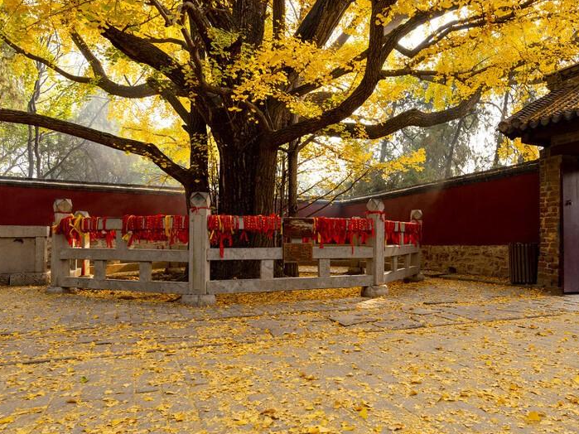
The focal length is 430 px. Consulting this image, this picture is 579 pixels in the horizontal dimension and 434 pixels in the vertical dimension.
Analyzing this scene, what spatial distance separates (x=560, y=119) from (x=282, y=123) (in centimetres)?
476

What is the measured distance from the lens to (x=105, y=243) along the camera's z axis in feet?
24.4

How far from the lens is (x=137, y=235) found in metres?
6.92

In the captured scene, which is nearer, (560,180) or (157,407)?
(157,407)

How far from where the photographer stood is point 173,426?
2458 millimetres

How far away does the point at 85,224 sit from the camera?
24.9ft

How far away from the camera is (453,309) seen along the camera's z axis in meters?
5.88

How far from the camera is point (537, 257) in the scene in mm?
8586

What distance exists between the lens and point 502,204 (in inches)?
378

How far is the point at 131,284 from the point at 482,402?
5371 mm

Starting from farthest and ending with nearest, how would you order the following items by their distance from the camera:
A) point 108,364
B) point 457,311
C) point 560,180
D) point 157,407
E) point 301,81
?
point 301,81 → point 560,180 → point 457,311 → point 108,364 → point 157,407

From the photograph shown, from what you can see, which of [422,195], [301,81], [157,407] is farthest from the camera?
[422,195]

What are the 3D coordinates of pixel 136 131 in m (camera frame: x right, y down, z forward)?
(-4.19, -2.37, 12.59)

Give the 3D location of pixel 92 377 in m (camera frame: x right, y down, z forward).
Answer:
(-1.42, 1.18, 3.33)

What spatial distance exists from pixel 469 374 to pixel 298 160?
30.2 feet

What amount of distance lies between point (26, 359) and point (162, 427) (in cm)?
198

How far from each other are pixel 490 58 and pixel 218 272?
6.51 metres

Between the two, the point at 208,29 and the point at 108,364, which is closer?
the point at 108,364

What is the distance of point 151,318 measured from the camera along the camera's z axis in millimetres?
5380

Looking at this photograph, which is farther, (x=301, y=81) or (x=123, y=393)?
(x=301, y=81)

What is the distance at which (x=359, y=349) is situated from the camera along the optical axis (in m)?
3.99

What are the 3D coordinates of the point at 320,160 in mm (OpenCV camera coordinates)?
(818, -1430, 10973)

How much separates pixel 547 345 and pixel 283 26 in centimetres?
593
